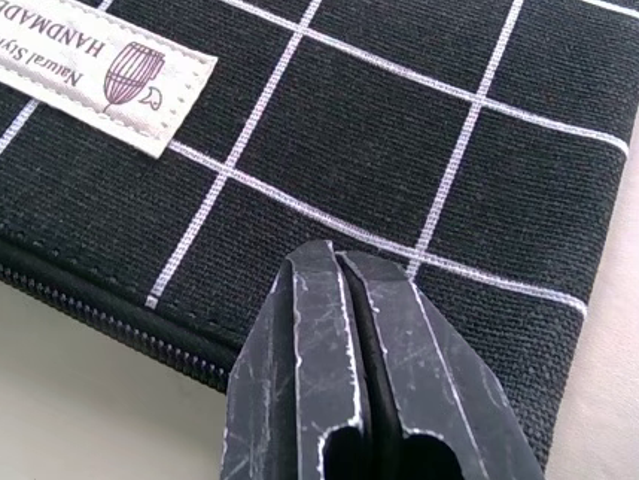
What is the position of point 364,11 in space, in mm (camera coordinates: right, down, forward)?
(10, -50, 126)

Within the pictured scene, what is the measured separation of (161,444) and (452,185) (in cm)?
7.0

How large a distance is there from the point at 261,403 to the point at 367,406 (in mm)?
11

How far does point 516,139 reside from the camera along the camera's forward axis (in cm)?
11.6

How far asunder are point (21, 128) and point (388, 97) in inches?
2.89

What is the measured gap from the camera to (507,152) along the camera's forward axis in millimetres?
115

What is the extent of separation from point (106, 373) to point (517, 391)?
0.071m

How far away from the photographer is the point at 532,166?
114 mm

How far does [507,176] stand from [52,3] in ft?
0.339

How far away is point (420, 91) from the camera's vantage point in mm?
120

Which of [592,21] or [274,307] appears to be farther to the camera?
[592,21]

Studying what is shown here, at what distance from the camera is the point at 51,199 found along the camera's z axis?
10.5cm

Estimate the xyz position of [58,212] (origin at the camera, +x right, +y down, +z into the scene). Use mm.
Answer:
(-47, -5, 104)

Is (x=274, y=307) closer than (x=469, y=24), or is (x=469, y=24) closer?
(x=274, y=307)

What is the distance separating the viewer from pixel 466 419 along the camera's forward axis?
6.1 centimetres

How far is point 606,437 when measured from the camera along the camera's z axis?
0.355ft

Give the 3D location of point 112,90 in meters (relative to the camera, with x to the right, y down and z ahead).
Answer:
(-0.042, -0.030, 0.115)

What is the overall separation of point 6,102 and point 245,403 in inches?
3.42

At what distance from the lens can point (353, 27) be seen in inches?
4.91

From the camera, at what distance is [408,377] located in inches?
2.52
